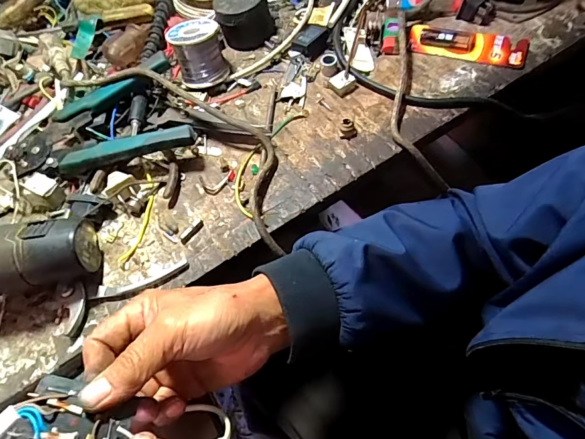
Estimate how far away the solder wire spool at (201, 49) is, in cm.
39.6
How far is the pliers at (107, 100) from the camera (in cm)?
36.1
